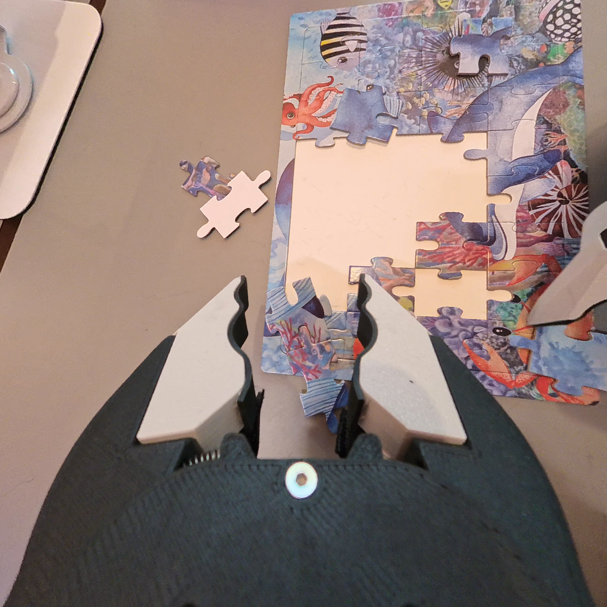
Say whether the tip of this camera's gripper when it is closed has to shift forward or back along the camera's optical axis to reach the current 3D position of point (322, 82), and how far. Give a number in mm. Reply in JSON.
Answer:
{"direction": "forward", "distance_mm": 55}

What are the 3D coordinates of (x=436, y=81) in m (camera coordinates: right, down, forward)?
(0.101, -0.169, 0.194)

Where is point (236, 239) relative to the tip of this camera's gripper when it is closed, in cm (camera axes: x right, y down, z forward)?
(-5.4, -3.6, 5.2)

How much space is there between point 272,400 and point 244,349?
1.68 inches

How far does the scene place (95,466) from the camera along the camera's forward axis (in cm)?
5.5

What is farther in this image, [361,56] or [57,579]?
[361,56]

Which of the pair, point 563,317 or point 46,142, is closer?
point 563,317

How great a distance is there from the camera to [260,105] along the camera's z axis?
21.4 centimetres

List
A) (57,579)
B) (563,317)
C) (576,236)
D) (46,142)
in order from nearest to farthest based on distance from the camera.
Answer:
(57,579)
(563,317)
(576,236)
(46,142)

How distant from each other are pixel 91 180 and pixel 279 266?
7.64 inches

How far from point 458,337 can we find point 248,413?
154 mm

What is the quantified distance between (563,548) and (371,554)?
34 mm

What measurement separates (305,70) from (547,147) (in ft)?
0.628

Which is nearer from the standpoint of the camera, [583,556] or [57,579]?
[57,579]

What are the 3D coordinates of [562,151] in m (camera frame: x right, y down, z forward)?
(0.178, -0.104, 0.175)

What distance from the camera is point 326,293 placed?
7.43 inches

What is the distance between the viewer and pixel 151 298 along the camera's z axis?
208mm

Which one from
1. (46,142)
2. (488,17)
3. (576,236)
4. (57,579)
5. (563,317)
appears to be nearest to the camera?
(57,579)

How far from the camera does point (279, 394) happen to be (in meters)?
0.185

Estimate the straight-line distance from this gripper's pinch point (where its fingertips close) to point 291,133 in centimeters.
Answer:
13.4

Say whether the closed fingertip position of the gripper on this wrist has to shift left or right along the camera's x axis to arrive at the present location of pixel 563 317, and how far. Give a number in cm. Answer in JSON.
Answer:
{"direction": "right", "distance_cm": 14.3}

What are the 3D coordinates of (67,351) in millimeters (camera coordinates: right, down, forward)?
(-198, 40, 213)

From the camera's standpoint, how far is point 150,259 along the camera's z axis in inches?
8.35

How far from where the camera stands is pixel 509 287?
6.72 inches

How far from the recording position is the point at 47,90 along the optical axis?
244mm

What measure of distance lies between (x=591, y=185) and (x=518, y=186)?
44 millimetres

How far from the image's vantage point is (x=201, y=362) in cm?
8.0
